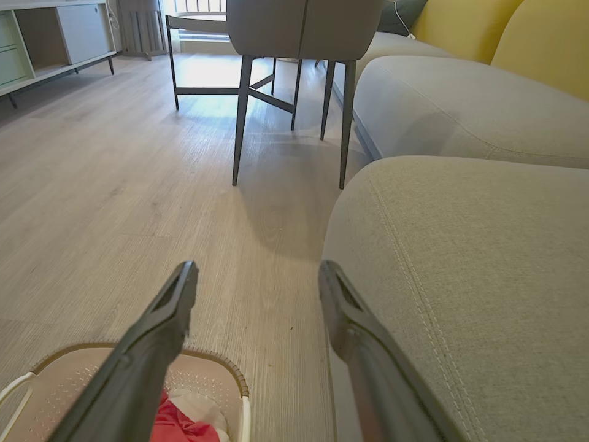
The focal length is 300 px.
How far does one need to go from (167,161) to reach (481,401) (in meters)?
1.212

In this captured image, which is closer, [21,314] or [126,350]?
[126,350]

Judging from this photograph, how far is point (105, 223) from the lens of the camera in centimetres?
83.7

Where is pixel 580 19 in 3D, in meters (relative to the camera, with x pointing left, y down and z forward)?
(-1.018, -0.719, 1.139)

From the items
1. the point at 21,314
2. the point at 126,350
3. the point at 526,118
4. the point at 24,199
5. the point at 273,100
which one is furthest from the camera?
the point at 273,100

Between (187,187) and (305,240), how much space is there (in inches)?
18.69

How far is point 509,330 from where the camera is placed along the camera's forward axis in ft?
0.831

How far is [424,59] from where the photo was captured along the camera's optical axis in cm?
126.9

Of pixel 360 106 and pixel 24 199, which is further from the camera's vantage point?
pixel 360 106

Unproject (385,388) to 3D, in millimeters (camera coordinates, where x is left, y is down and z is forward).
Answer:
(-19, 35, 66)

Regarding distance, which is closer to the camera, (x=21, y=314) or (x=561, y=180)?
(x=561, y=180)

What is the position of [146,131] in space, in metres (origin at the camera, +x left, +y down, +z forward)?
(0.732, -0.448, 1.413)

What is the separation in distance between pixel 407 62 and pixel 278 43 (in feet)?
1.973

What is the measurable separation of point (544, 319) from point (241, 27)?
901 mm

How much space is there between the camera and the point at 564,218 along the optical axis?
0.344 meters

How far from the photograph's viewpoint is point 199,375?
423mm

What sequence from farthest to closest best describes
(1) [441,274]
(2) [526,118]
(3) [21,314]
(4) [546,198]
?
1. (2) [526,118]
2. (3) [21,314]
3. (4) [546,198]
4. (1) [441,274]

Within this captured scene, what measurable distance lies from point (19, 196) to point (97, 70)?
2077 mm

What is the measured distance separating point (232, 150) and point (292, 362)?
3.163 feet

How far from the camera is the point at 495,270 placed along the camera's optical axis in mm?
293

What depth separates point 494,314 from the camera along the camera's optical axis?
26.5 cm

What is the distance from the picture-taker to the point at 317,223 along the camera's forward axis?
92.1cm

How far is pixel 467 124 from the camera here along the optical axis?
0.705m
